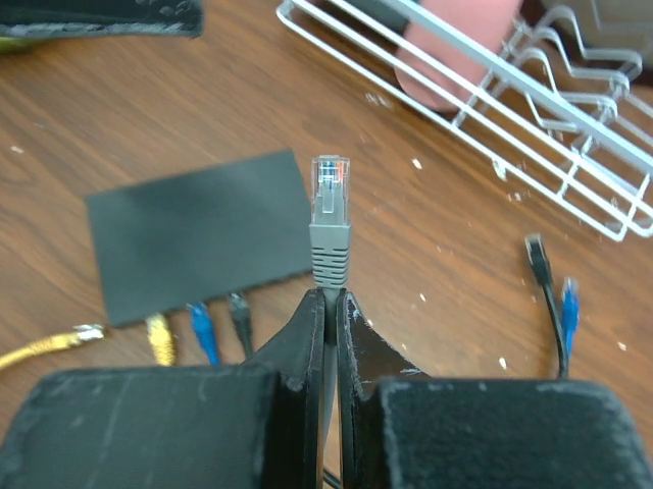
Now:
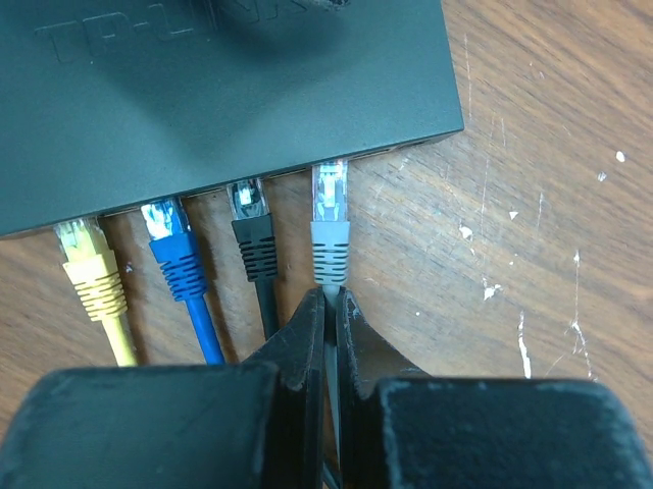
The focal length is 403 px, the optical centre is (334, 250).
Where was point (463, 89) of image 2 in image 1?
hidden
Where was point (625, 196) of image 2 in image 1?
[427, 316]
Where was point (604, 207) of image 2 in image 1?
[416, 321]
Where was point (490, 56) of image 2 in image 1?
[358, 249]
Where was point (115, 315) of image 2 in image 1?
[169, 355]
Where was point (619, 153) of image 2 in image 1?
[422, 295]
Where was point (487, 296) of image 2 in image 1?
hidden
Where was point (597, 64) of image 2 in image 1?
[408, 255]
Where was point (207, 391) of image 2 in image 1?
on the gripper
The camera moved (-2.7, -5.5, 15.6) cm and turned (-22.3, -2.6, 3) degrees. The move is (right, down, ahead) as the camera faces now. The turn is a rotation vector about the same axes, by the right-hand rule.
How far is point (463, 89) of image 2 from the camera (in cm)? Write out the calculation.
In image 1: hidden, so can't triangulate
Estimated depth ≈ 14.8 cm
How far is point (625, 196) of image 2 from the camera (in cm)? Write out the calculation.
In image 1: (427, 316)
Lens distortion: small
With the camera's turn undone = (427, 316) rotated by (22.3, 2.6, -3) degrees = (447, 151)
Shift in x = 447 − 625 = -178 px
Pixels from centre = 447 − 334 = 113 px
Depth = (focal length × move right − pixels from centre × move ahead) / shift = (403 × (-2.7) − 113 × 15.6) / (-178) = (-1088.1 − 1762.8) / (-178) = -2850.9 / (-178) = 16.0 cm
